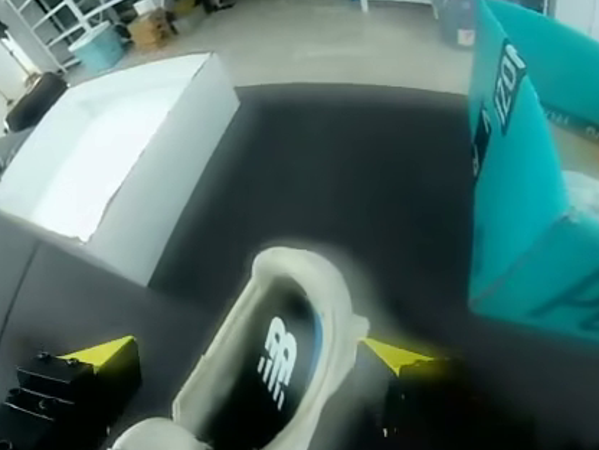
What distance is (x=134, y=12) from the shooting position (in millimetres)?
2657

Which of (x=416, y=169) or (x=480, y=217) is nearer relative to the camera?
(x=480, y=217)

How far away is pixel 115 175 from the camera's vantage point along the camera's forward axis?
0.389 metres

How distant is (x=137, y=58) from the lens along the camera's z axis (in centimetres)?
251.8

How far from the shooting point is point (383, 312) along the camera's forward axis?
0.807 ft

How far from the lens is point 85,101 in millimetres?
449

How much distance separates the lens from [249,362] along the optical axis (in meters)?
0.174

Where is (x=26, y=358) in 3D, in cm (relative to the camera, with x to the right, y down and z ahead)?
(-37.8, 19.3, 26.9)

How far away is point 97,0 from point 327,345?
436.4 cm

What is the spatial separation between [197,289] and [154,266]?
64mm

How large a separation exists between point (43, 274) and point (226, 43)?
242.7 cm

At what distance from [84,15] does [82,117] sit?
3.655 metres

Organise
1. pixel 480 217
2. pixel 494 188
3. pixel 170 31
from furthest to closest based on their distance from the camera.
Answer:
1. pixel 170 31
2. pixel 480 217
3. pixel 494 188

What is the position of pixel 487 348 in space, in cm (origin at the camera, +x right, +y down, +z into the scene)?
(16.7, 10.2, 21.1)

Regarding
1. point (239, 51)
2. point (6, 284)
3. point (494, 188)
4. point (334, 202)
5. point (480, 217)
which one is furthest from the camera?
point (239, 51)

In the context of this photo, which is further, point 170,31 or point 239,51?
point 170,31

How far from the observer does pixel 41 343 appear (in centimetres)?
27.8

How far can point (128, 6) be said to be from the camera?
101.39 inches

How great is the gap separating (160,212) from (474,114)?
373 millimetres

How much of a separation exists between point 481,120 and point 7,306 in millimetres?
721

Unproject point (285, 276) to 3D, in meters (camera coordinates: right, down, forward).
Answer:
(-0.007, 0.028, 0.164)

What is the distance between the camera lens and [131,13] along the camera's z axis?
2676 mm

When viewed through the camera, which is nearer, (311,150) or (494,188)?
(494,188)
